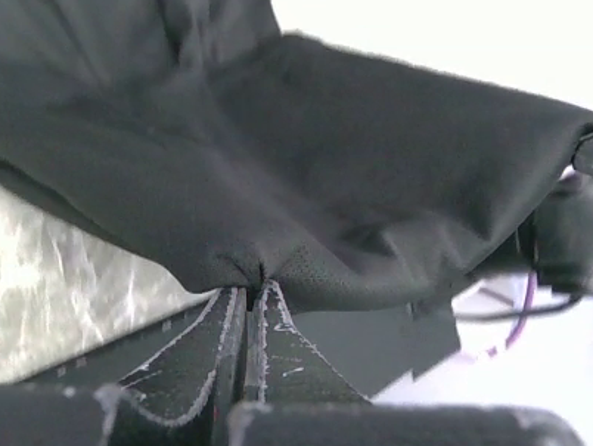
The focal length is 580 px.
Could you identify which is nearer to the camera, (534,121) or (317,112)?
(534,121)

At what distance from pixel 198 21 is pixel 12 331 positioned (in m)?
0.213

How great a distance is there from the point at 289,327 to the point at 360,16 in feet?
1.335

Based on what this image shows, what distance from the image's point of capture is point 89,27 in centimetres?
32.3

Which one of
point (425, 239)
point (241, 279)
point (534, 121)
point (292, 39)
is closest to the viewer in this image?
point (241, 279)

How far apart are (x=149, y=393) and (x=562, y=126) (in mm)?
205

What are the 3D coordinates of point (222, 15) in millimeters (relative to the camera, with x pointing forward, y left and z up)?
(380, 49, 137)

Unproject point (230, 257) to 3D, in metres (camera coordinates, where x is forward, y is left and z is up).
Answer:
(0.147, 0.017, -0.009)

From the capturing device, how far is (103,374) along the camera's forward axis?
308 mm

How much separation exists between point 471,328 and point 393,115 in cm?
30.4

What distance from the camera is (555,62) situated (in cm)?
66.5

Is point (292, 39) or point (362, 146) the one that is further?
point (292, 39)

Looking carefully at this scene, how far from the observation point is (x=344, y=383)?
0.082 meters

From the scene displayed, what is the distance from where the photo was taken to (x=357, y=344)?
1.398 feet

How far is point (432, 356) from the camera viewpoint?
47.7 cm

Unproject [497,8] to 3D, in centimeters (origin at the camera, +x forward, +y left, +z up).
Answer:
(59.9, -20.8, 22.2)

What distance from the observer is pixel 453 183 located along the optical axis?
0.721 feet

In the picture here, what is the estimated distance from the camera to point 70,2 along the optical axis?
1.041 feet

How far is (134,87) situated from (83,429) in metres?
0.319

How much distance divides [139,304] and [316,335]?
13.2 centimetres

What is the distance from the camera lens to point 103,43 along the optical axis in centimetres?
32.7

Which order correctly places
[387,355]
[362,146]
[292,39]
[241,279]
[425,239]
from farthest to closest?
[387,355]
[292,39]
[362,146]
[425,239]
[241,279]

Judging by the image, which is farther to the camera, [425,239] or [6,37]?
[6,37]
